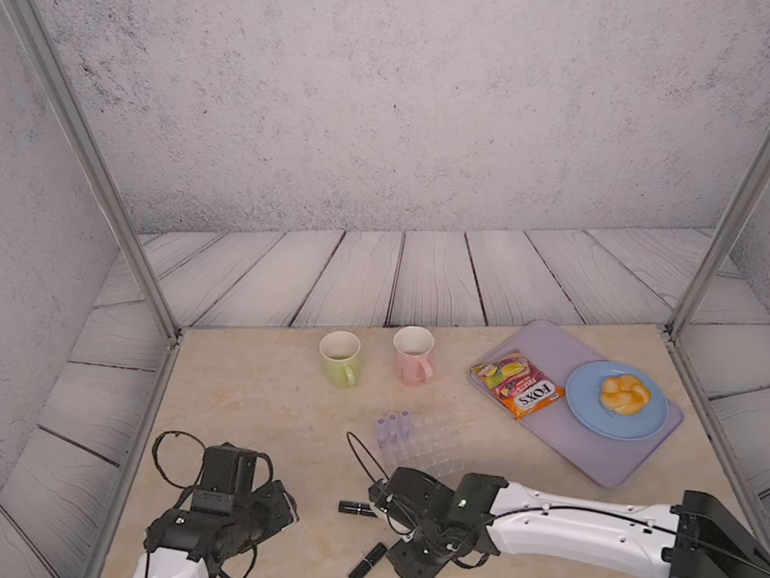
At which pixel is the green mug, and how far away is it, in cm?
(340, 349), 108.3 cm
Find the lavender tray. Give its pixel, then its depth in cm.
(560, 353), 118.7 cm
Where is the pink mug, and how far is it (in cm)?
(413, 345), 108.0 cm
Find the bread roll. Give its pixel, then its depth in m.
(625, 395), 1.065 m
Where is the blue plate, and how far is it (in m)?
(582, 394), 1.088 m
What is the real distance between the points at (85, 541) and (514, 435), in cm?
80.6
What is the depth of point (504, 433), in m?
1.05
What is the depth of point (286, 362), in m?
1.17
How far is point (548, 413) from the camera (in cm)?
106.6
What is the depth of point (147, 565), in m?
0.53
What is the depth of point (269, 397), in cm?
111.7
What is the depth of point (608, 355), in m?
1.19
